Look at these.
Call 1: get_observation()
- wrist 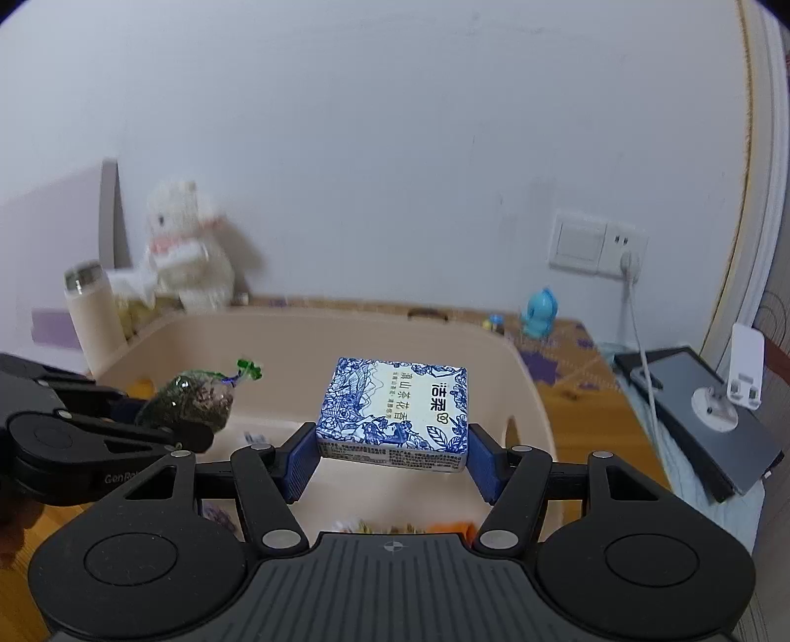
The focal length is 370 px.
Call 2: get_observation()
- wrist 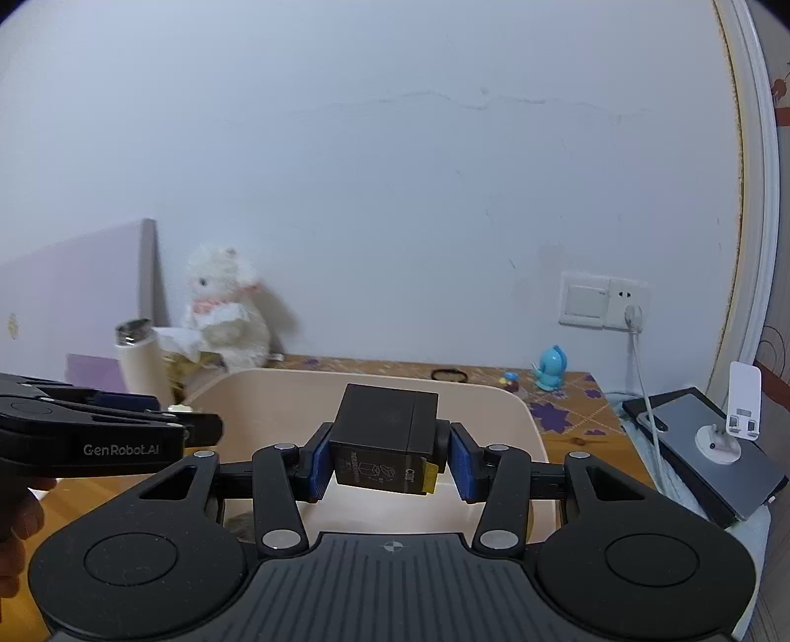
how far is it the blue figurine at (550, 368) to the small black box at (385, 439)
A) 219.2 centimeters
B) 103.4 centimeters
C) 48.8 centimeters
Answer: C)
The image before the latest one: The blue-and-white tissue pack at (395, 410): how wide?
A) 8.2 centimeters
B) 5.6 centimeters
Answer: B)
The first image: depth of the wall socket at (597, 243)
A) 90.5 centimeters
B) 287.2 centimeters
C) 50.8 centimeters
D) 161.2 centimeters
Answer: C)
